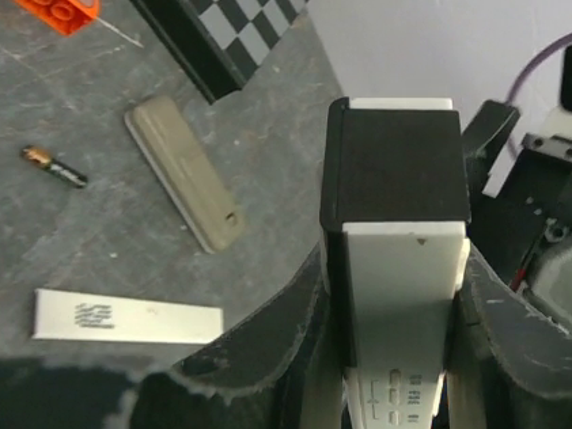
- Estimate the real-world distance between pixel 325,44 and pixel 177,105. (in centimetres)
- Looks like 37.5 centimetres.
- Give me the depth of pixel 271,380. (in centimetres)
- I'd say 6.5 centimetres.
- Depth-wise, pixel 50,212 or pixel 451,327: which comes first?
- Pixel 451,327 is nearer.
- Calculate the distance from pixel 57,64 to pixel 451,327. (in centimetres)
- My estimate is 40.5 centimetres.
